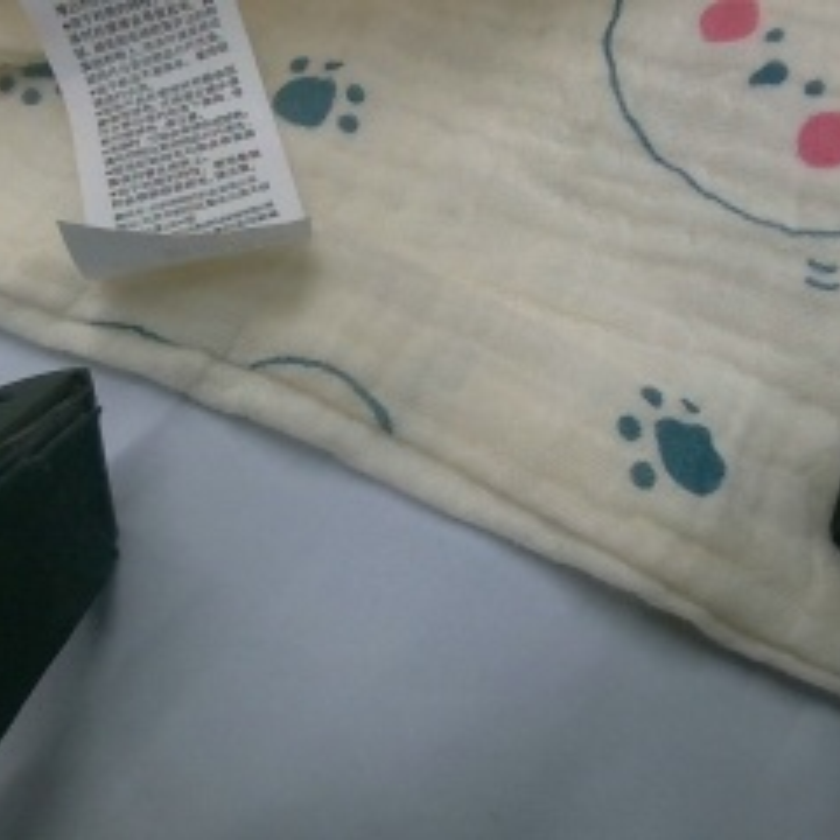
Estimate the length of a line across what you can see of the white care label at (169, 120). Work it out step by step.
Actual size: about 3.3 cm
Edges: (73, 137), (266, 104)
Size in pixels = sqrt((266 - 73)^2 + (137 - 104)^2) = 196 px
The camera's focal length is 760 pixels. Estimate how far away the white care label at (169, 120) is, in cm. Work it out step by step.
Distance from the camera = focal length * actual size / size in pixels = 760 * 3.3 / 196 = 12.8 cm
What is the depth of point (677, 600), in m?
0.10
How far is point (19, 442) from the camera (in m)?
0.07
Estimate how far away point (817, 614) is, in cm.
9.6
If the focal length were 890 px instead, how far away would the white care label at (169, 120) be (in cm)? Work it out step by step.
Distance from the camera = focal length * actual size / size in pixels = 890 * 3.3 / 196 = 15.0 cm
